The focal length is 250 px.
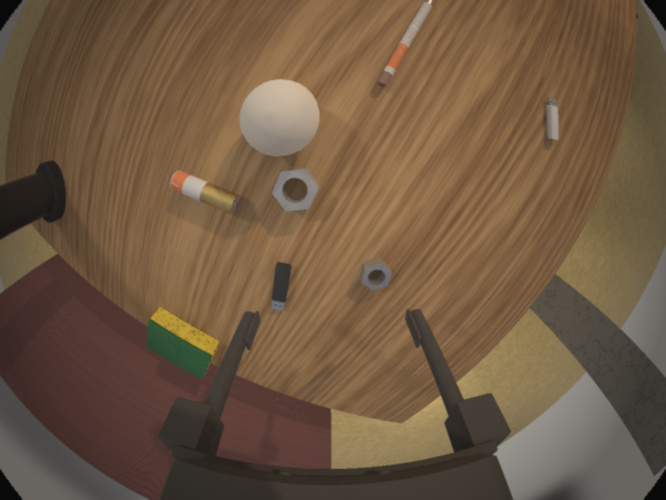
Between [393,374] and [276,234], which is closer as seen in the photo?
[276,234]

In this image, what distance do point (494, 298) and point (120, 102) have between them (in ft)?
1.583

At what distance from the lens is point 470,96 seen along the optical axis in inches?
6.65

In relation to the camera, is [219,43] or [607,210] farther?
[607,210]

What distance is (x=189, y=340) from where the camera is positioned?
245mm

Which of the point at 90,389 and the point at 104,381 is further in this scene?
the point at 104,381

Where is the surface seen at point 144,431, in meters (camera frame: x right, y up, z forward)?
(-0.381, -0.367, 0.298)

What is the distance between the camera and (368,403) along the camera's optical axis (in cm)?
32.9

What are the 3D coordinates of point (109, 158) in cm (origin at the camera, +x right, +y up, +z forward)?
(-24.6, 10.1, 18.1)

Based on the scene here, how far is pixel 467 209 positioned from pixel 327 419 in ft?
2.149

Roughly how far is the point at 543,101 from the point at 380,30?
0.187 metres

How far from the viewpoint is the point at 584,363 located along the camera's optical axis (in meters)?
0.726

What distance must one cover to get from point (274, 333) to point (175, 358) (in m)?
0.140

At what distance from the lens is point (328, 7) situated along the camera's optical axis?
139 millimetres

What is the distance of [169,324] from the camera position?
0.242 metres

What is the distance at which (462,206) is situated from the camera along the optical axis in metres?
0.210

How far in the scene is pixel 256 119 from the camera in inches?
5.20
